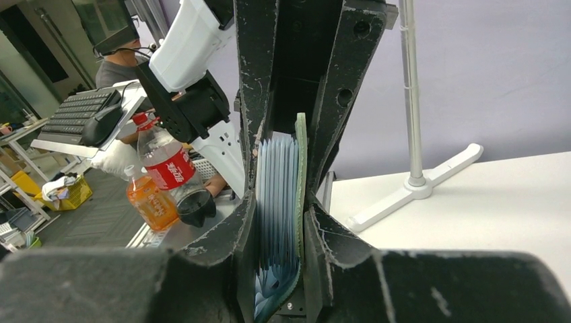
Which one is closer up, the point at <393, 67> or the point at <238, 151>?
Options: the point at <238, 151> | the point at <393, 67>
the point at <238, 151>

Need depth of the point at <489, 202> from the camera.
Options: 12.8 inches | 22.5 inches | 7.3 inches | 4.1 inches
22.5 inches

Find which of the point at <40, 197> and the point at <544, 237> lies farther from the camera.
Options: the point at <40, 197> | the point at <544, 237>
the point at <40, 197>

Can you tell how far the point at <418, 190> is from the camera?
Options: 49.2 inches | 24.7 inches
24.7 inches

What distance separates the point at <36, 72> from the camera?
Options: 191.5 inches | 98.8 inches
191.5 inches

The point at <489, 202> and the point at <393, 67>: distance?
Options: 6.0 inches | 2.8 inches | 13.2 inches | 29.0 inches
13.2 inches

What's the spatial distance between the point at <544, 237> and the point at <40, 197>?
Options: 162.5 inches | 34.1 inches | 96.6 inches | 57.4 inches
162.5 inches

